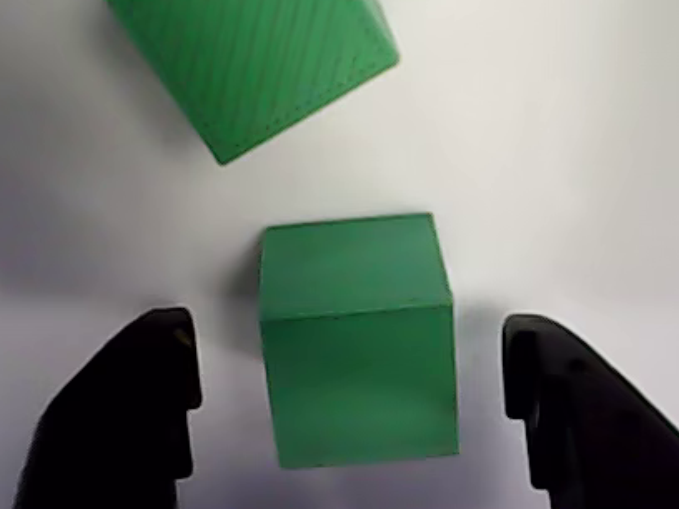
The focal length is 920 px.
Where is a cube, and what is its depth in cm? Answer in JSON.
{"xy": [355, 293], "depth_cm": 10.1}
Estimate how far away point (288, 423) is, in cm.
10.2
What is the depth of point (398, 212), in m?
0.12
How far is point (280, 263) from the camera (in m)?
0.11
